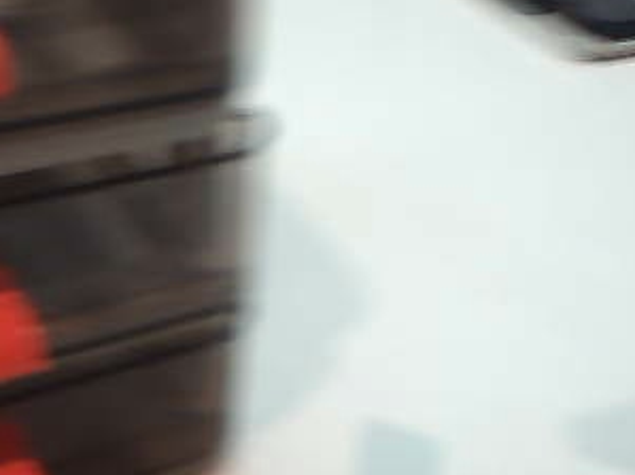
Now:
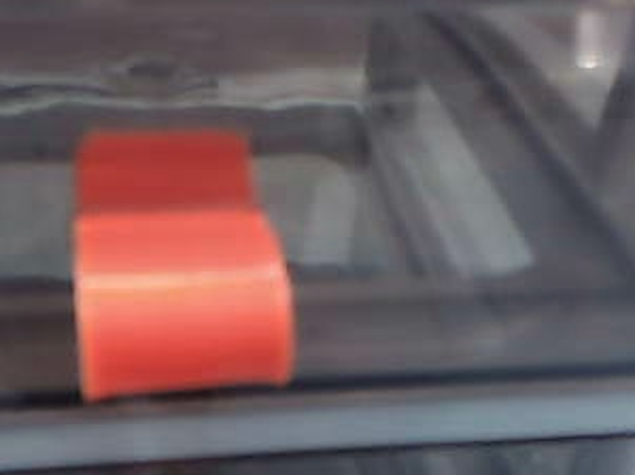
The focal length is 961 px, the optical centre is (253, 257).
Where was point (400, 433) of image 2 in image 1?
[78, 156]
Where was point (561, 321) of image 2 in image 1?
[153, 79]
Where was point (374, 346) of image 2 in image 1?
[54, 103]
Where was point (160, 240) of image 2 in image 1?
out of view
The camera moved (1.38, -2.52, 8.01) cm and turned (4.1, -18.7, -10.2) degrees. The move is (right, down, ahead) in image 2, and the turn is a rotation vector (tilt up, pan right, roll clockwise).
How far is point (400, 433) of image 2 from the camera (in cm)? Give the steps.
In image 1: (78, 156)
Lens distortion: small
Corrected for the turn = (78, 156) rotated by (-4.1, 18.7, 10.2) degrees = (408, 224)
Shift in y = 224 − 433 = -209 px
Pixels from centre = 224 − 257 = -33 px
Depth = (focal length × move down − pixels from centre × move ahead) / shift = (961 × (-2.52) − (-33) × 8.01) / (-209) = (-2421.72 − (-264.33)) / (-209) = -2157.39 / (-209) = 10.3 cm
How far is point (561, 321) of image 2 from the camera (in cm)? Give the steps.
In image 1: (153, 79)
Lens distortion: small
Corrected for the turn = (153, 79) rotated by (-4.1, 18.7, 10.2) degrees = (496, 159)
Shift in y = 159 − 321 = -162 px
Pixels from centre = 159 − 257 = -98 px
Depth = (focal length × move down − pixels from centre × move ahead) / shift = (961 × (-2.52) − (-98) × 8.01) / (-162) = (-2421.72 − (-784.98)) / (-162) = -1636.74 / (-162) = 10.1 cm
